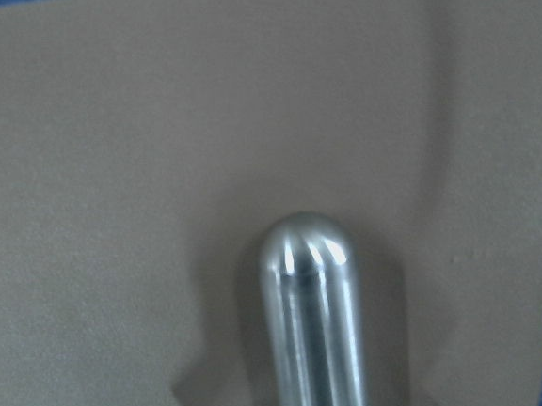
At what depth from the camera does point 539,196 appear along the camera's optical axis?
0.371 ft

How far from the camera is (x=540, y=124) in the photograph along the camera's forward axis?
0.106 meters

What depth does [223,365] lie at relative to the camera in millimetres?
139

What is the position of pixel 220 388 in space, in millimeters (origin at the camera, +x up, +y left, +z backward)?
(-61, 16, -143)

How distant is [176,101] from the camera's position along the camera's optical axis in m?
0.107

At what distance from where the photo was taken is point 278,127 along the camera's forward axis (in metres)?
0.109

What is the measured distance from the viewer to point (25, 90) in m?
0.108

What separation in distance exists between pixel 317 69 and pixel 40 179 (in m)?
0.078

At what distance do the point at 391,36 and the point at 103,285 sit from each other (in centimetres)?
10.3

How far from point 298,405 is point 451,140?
0.080 m

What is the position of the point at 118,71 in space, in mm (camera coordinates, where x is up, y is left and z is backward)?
(32, 37, -105)

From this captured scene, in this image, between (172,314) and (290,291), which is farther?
(172,314)

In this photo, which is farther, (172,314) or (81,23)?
(172,314)

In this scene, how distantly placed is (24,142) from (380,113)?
3.59 inches

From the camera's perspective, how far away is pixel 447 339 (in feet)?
0.433

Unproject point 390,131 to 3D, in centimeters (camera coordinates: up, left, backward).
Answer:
(1.8, -3.0, -10.8)

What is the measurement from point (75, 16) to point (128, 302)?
79 millimetres

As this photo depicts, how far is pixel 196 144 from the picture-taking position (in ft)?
0.366

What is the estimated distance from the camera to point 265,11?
9.9cm

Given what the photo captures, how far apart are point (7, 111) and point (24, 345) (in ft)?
0.248

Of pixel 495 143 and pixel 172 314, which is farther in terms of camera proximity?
pixel 172 314
